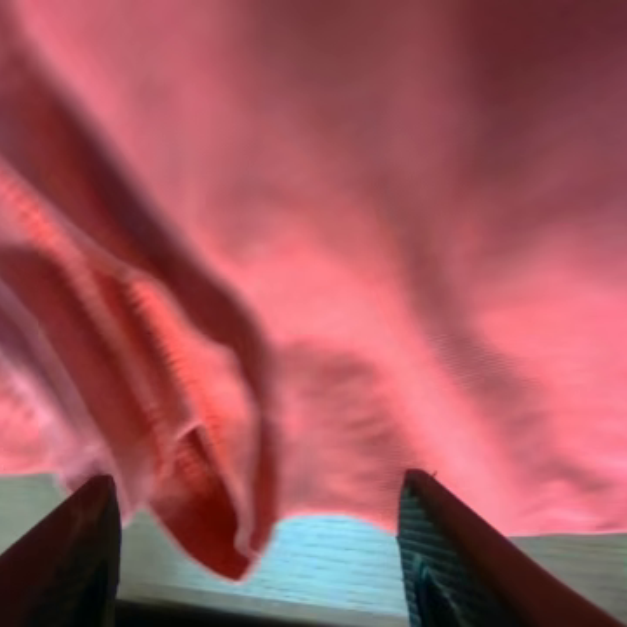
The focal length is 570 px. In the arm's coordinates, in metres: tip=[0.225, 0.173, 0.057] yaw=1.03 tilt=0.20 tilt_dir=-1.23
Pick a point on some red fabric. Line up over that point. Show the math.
Red fabric: pixel (340, 242)
Spot straight below the gripper: (288, 308)
Offset right in the picture ≈ 0.012 m
Offset up in the picture ≈ 0.019 m
Picture right, in the arm's axes = (cos(yaw), sin(yaw)) = (cos(1.03), sin(1.03)) = (0.515, 0.857)
Picture up, in the arm's axes = (-sin(yaw), cos(yaw)) = (-0.857, 0.515)
Move = offset right · picture right + offset up · picture up = 0.012 · (0.515, 0.857) + 0.019 · (-0.857, 0.515) = (-0.010, 0.020) m
New position = tip + move = (0.225, 0.173) + (-0.010, 0.020) = (0.215, 0.193) m
Length of the move = √((-0.010)² + 0.020²) = 0.022 m
Lined up before moving (within 0.02 m)? 0.022 ≥ 0.02, so no
